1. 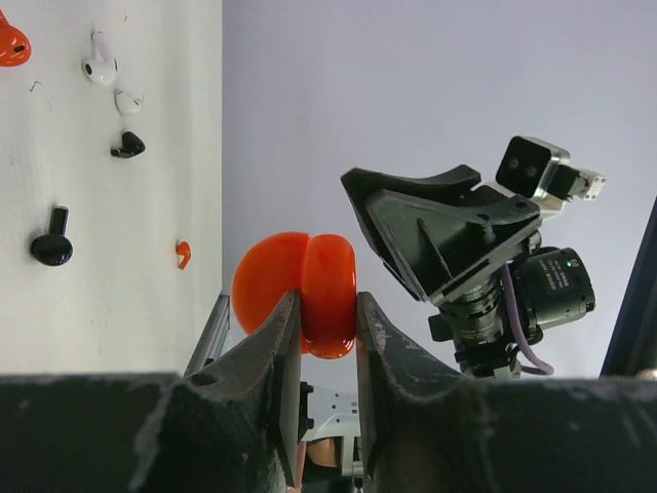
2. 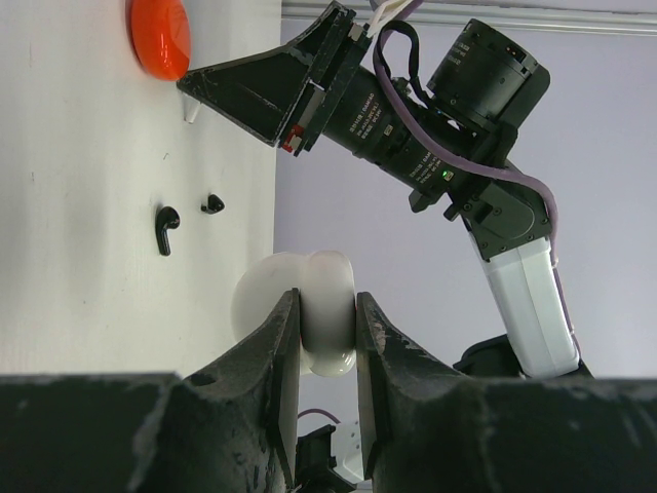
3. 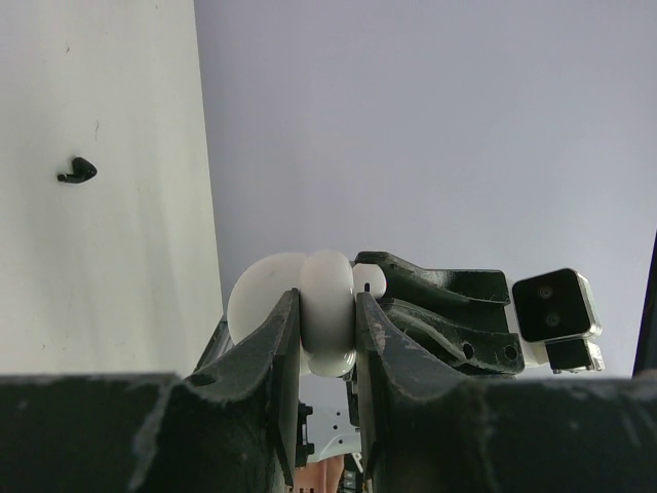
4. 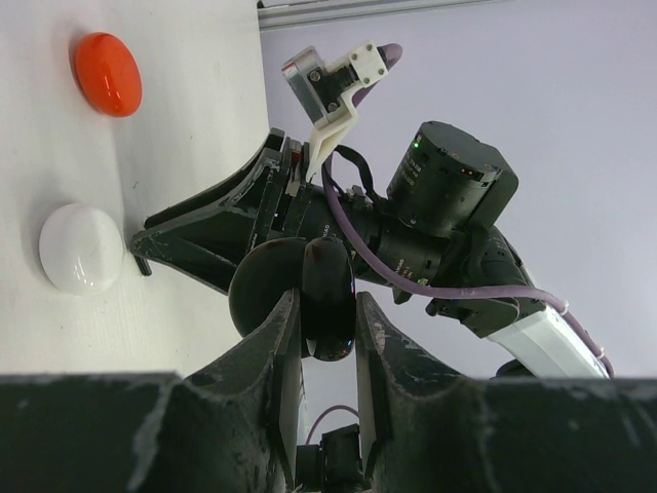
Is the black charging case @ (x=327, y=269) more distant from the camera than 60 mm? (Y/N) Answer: Y
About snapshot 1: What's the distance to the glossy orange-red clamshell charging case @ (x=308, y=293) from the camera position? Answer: 138 mm
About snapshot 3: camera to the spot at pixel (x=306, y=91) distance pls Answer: 728 mm
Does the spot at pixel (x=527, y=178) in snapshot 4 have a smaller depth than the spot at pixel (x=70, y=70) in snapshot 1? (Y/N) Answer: N
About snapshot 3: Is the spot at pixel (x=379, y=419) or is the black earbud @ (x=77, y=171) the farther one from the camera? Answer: the black earbud @ (x=77, y=171)
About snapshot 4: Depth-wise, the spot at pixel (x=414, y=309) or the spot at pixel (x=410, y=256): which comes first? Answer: the spot at pixel (x=410, y=256)
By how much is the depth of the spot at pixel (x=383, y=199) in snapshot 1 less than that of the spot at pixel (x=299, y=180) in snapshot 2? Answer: 596 mm
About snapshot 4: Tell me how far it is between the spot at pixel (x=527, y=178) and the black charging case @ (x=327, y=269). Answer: 787 mm
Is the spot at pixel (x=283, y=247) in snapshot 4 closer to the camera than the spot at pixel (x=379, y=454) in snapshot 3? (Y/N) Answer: N
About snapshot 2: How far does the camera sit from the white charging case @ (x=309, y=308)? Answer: 138 mm
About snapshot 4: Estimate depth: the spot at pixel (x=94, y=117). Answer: 246 mm
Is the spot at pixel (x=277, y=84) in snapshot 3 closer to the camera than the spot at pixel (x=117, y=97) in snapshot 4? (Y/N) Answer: N
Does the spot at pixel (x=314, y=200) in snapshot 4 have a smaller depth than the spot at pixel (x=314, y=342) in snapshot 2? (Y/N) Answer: N
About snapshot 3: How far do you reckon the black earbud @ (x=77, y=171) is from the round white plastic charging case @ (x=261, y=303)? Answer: 219 mm
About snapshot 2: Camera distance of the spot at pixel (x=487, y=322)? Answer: 854 mm
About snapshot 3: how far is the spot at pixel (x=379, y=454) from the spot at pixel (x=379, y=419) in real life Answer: 9 mm
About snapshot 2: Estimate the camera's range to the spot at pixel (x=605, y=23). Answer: 771 mm
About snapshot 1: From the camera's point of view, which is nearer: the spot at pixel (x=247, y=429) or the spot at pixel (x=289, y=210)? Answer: the spot at pixel (x=247, y=429)
